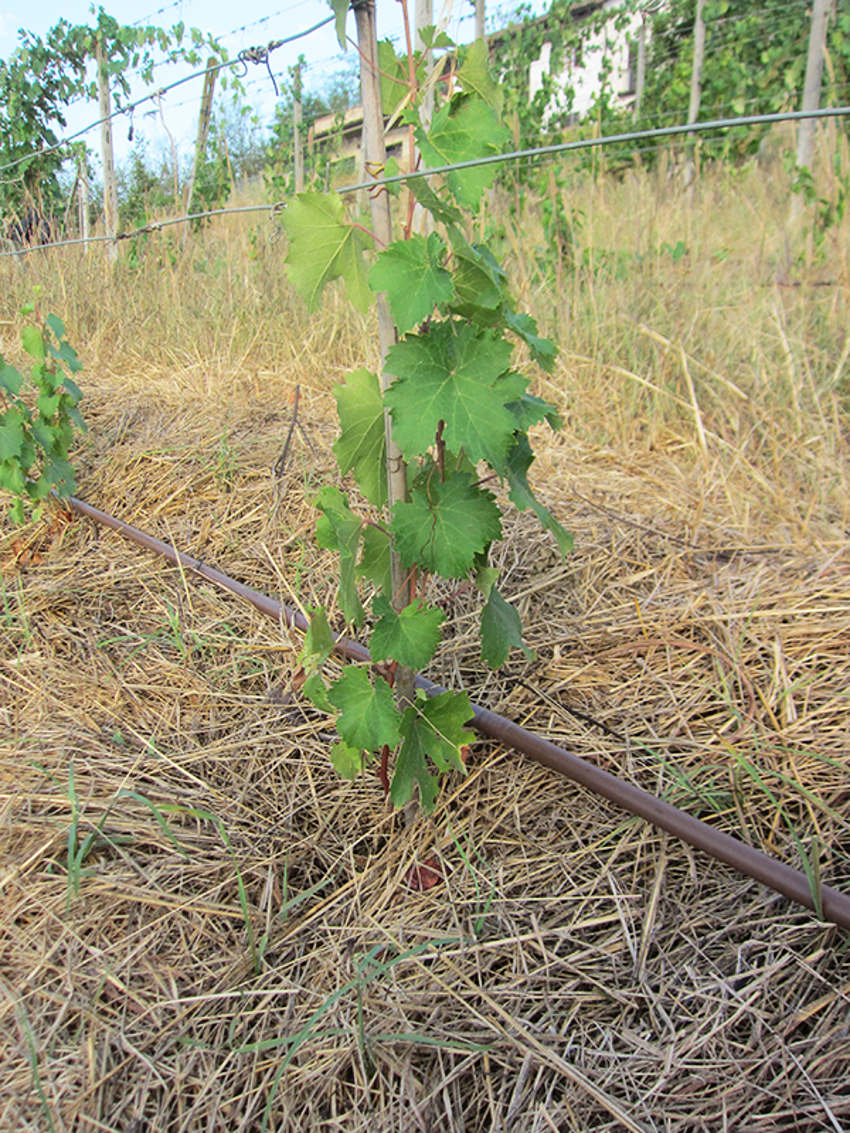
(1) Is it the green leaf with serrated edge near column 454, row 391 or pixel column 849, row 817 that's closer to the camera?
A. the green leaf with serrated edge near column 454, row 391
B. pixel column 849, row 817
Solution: A
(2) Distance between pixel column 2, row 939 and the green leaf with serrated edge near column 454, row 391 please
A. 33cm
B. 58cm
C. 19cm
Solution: B
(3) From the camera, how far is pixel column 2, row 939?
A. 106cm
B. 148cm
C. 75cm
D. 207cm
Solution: C
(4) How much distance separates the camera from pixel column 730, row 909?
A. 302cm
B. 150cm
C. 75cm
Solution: C
